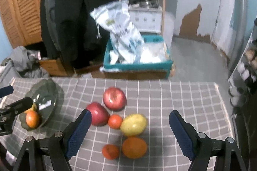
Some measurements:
The estimated width of the yellow pear located at [133, 125] is 2.9 inches.
Of the two, the small tangerine located at [115, 121] and the checked tablecloth located at [181, 102], the farther is the checked tablecloth.
The distance between the lens and the orange located at [134, 147] is 9.4 inches.
